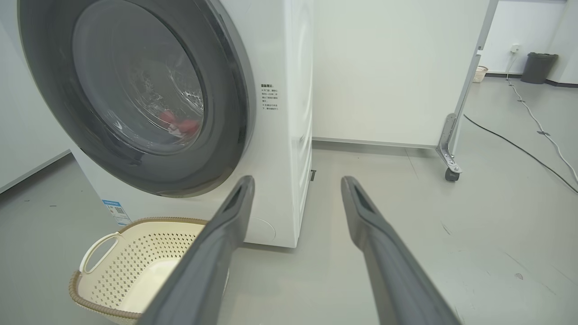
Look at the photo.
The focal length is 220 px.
At what distance from the camera does the spot at pixel 203,206 appear?
a: 0.345 metres
b: 0.529 metres
c: 0.225 metres

b: 0.529 metres

Let me know the depth of the spot at pixel 343,53.
a: 0.145 metres
b: 0.447 metres
c: 0.783 metres
d: 0.254 metres

c: 0.783 metres

Quick check: how far is the spot at pixel 272,145 from the spot at pixel 349,85?
a: 0.122 metres
b: 0.264 metres
c: 0.571 metres

c: 0.571 metres

How far apart, point to point, are the spot at pixel 203,206 and the spot at pixel 441,217?
a: 1.717 metres
b: 1.095 metres
c: 0.698 metres
d: 2.693 metres

c: 0.698 metres

Estimate how far the spot at pixel 198,169 lies from the spot at pixel 343,53 in the physical scene.
a: 0.150 metres
b: 0.314 metres
c: 0.654 metres
d: 0.072 metres

c: 0.654 metres

